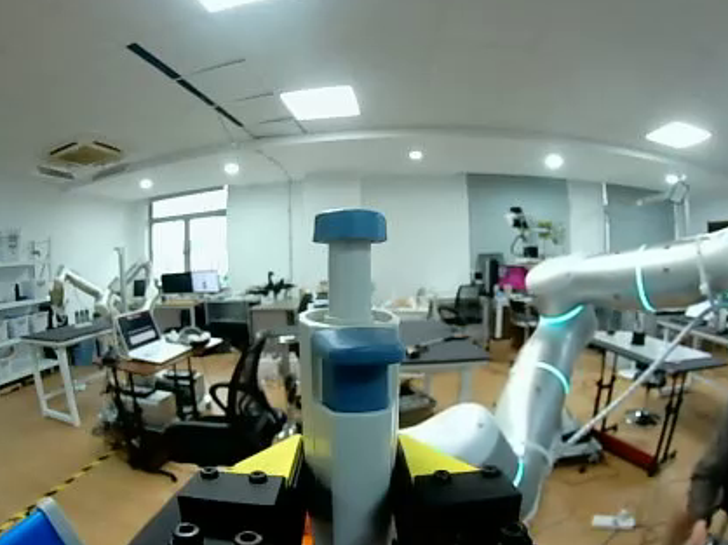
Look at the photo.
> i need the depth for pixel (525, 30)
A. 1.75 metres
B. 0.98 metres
A.
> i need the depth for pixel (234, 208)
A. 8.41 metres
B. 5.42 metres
B.
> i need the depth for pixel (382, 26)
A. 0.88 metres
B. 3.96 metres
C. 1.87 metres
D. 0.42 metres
C.
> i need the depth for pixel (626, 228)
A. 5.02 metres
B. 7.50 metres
A.
